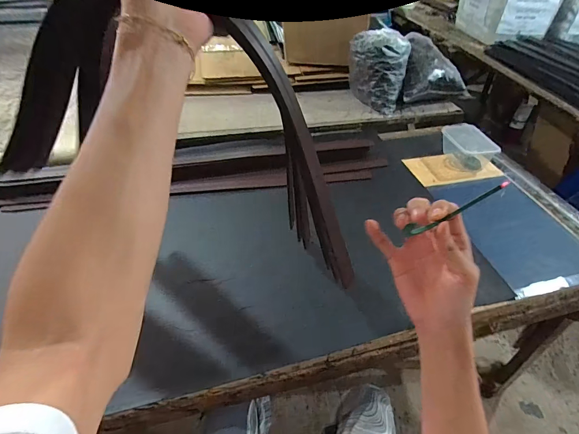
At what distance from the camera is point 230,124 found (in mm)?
1276

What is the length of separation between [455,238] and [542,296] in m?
0.57

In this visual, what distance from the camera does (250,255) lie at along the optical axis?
2.654 feet

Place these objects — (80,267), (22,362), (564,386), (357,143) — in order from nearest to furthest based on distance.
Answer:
1. (22,362)
2. (80,267)
3. (357,143)
4. (564,386)

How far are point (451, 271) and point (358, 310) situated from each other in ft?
1.29

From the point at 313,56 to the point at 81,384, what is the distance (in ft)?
4.99

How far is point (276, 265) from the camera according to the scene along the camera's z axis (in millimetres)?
772

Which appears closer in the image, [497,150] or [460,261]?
[460,261]

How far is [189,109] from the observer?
126.2 cm

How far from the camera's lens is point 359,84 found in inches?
51.76

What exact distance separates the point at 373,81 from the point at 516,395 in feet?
4.46

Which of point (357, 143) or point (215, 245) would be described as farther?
point (357, 143)

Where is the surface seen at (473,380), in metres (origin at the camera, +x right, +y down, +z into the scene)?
(0.178, 0.159, 0.308)

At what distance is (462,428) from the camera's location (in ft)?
0.99

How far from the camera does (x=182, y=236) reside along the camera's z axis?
0.88 metres

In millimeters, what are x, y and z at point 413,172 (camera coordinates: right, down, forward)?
(403, -145, 1046)

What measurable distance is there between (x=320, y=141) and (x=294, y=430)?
3.418 ft

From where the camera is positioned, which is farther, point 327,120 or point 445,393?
point 327,120

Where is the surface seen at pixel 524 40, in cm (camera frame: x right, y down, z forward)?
(134.7, -101.6, 178.5)

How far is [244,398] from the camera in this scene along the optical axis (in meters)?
0.64

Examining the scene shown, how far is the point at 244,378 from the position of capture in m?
0.61

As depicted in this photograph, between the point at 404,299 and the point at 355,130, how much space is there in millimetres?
983

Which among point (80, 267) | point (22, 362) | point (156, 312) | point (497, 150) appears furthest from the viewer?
point (497, 150)
